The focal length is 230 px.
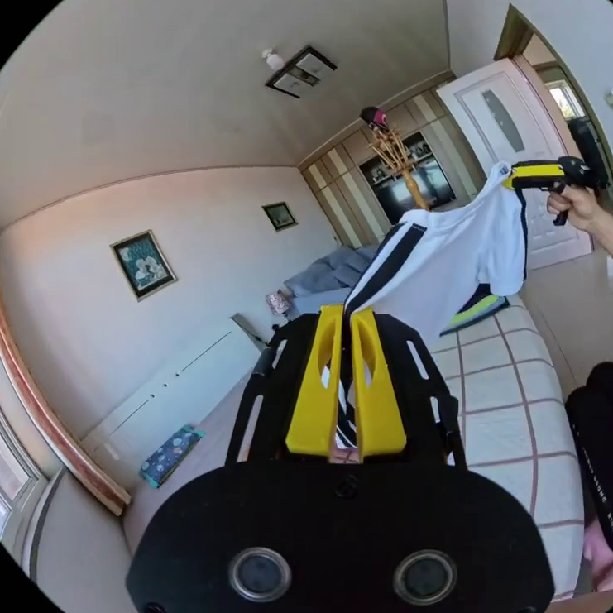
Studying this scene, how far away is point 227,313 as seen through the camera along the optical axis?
8.590 ft

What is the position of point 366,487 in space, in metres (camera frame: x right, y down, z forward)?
(0.013, 0.043, 0.044)

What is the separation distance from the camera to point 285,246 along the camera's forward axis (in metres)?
3.53

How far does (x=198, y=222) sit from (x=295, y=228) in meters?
1.64

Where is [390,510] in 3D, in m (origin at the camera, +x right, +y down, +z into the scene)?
(0.018, 0.047, 0.038)

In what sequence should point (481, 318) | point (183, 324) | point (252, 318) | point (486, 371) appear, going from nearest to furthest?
point (486, 371) < point (481, 318) < point (183, 324) < point (252, 318)

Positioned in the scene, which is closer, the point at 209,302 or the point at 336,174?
the point at 209,302

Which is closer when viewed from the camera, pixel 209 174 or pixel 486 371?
pixel 486 371

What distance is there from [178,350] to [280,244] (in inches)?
82.86

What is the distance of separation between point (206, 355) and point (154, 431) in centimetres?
92.4

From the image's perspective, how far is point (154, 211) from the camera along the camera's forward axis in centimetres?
232.1

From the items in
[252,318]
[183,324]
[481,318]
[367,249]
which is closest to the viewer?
[481,318]

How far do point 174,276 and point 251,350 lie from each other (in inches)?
46.83

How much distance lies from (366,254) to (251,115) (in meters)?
2.86

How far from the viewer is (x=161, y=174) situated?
8.182ft

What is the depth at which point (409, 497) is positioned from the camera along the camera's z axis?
40 millimetres

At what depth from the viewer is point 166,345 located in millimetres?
2085

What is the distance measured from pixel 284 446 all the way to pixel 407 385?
0.05m

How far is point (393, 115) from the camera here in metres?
3.09

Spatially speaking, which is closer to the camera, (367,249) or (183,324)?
(183,324)

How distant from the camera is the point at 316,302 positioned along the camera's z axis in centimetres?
272.6

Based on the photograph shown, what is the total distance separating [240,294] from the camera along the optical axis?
2788mm

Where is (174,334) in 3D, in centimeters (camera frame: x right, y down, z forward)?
(-134.4, 27.7, 217.0)
